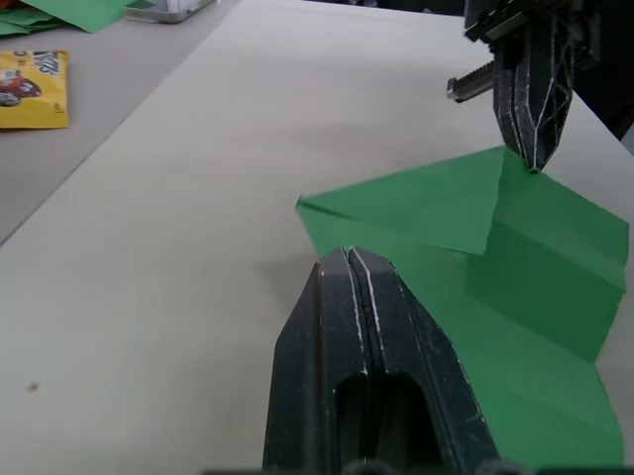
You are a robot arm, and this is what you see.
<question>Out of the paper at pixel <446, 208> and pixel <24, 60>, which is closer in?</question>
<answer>the paper at pixel <446, 208></answer>
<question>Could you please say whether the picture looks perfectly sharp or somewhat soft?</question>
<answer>Somewhat soft</answer>
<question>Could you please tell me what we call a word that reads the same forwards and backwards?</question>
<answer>A palindrome</answer>
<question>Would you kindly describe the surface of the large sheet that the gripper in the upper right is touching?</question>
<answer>It is smooth and plain, with visible folds and creases.</answer>
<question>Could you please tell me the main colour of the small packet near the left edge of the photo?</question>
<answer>Yellow</answer>
